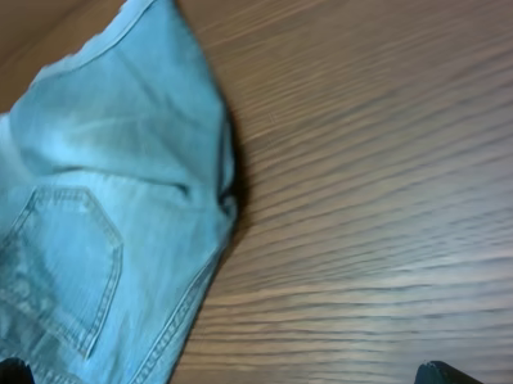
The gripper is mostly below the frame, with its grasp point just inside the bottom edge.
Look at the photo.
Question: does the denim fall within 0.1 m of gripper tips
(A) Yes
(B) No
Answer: (B) No

